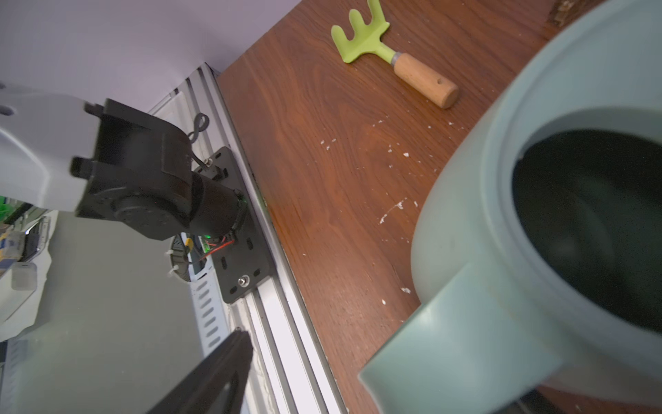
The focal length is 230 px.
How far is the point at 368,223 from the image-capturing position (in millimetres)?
239

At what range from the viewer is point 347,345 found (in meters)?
0.22

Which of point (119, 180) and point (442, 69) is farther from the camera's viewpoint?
point (442, 69)

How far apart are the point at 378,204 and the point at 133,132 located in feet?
0.69

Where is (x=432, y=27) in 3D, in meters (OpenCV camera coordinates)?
(0.106, -0.199, 0.273)

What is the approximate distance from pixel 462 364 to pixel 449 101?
23.3 centimetres

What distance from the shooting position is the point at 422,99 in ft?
0.83

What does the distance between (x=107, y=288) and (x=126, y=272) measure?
0.04 m

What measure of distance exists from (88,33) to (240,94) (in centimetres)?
19.9

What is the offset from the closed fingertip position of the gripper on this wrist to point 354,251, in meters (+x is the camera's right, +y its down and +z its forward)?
(0.013, -0.009, 0.142)

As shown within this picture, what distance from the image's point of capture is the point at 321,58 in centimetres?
32.8

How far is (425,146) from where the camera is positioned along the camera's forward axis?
0.24 m

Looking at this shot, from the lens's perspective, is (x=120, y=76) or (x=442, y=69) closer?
(x=442, y=69)

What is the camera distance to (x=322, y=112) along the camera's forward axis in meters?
0.30

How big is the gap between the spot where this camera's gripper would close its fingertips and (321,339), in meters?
0.15

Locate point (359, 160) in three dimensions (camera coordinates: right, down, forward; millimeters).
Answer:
(20, -51, 261)

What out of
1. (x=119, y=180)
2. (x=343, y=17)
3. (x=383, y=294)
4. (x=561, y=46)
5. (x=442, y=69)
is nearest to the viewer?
(x=561, y=46)

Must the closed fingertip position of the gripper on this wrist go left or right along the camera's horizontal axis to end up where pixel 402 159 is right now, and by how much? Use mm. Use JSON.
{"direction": "right", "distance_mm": 62}

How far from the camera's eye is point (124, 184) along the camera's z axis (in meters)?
0.16

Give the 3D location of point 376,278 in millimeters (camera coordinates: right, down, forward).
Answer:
(33, 62, 223)

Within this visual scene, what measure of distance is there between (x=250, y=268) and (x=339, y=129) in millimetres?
183

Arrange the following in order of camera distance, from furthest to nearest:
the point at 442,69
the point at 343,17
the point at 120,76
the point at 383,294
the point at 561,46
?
the point at 120,76 > the point at 343,17 > the point at 442,69 > the point at 383,294 > the point at 561,46

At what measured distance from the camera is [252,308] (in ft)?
0.83

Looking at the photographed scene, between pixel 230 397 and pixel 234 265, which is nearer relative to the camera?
pixel 230 397

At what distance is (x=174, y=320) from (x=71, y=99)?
0.23 meters

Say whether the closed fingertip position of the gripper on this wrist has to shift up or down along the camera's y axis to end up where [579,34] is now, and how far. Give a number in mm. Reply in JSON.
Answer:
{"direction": "up", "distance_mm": 89}

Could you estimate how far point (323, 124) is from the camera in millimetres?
294
